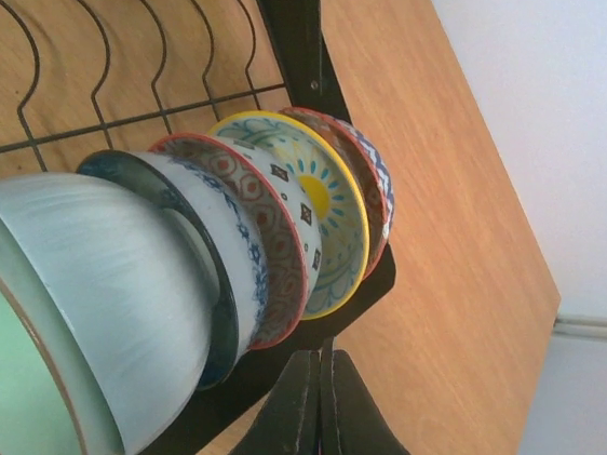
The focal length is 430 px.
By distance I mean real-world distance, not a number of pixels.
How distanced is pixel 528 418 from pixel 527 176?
0.364m

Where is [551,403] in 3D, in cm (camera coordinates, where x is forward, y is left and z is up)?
(62.9, -37.6, -26.7)

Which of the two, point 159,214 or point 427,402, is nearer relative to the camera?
point 159,214

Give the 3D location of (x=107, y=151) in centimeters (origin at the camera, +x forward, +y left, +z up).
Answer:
(17.4, 8.0, 3.1)

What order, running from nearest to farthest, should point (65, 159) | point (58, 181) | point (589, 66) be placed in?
point (58, 181)
point (65, 159)
point (589, 66)

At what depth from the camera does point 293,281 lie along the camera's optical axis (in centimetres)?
19.1

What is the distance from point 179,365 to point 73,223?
60mm

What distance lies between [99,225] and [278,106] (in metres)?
0.211

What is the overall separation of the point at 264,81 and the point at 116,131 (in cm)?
11.5

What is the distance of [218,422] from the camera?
219mm

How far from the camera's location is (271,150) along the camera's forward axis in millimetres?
223

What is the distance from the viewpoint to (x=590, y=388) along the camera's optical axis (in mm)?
615

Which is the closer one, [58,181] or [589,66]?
[58,181]

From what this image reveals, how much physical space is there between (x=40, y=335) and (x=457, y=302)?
0.451 meters

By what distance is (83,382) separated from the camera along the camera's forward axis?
12.4cm

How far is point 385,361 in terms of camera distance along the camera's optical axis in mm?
399

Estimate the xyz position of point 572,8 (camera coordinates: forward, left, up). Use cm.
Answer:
(43.1, -28.4, 23.1)

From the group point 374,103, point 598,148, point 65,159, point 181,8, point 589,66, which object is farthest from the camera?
point 598,148

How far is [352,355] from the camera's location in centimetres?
37.2

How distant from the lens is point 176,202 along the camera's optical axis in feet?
0.535

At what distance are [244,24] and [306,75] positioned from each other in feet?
0.205

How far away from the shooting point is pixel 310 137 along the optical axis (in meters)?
0.207

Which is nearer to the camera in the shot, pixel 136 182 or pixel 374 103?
pixel 136 182
